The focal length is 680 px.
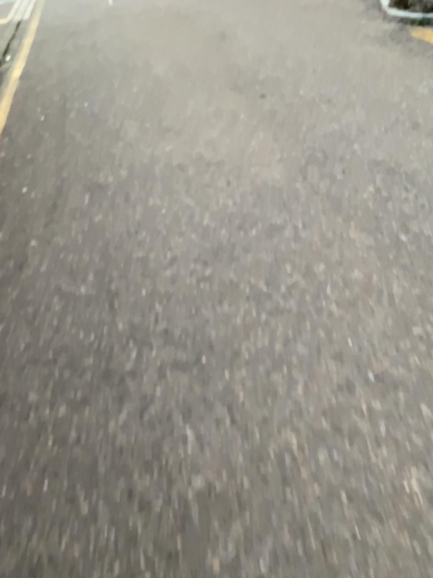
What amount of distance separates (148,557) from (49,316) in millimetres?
1140

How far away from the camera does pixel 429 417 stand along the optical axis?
5.84 feet

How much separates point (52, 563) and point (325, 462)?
2.24 ft

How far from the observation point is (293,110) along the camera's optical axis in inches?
160

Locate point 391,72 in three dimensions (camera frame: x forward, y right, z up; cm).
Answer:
(442, 113, 140)

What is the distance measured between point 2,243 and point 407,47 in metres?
3.34

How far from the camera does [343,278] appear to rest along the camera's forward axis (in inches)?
94.9

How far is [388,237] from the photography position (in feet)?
8.59

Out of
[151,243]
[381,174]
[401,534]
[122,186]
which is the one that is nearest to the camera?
[401,534]

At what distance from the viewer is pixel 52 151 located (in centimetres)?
408

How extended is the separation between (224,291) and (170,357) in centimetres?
39

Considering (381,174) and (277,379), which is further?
(381,174)

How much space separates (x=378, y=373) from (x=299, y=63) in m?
3.48

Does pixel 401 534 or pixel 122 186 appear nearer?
pixel 401 534

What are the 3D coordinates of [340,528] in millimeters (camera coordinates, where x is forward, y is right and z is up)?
(1533, 272, -525)

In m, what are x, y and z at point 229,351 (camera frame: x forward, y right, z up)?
(2.14, 0.04, -0.19)

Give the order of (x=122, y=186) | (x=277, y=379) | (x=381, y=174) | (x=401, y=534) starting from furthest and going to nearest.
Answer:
(x=122, y=186), (x=381, y=174), (x=277, y=379), (x=401, y=534)

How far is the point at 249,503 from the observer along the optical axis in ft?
5.32

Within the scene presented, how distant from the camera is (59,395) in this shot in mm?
2066

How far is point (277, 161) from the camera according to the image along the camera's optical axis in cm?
343

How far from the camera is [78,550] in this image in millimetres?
1568

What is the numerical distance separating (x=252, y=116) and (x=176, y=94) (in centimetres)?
85

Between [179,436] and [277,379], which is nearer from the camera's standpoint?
[179,436]
